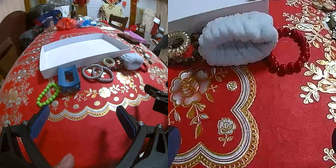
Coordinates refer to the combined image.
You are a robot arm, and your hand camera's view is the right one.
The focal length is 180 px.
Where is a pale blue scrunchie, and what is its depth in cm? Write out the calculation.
Pixel: (238, 40)
Edge pixels: (199, 45), (277, 34)
Size in the image = √((277 − 199)² + (45 − 34)²) = 79 px
Real size ≈ 7.8 cm
Depth = focal length × real size ÷ size in the image = 180 × 7.8 ÷ 79 = 17.8 cm
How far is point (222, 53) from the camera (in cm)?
17.8
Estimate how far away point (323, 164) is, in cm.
12.8
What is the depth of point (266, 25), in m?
0.17
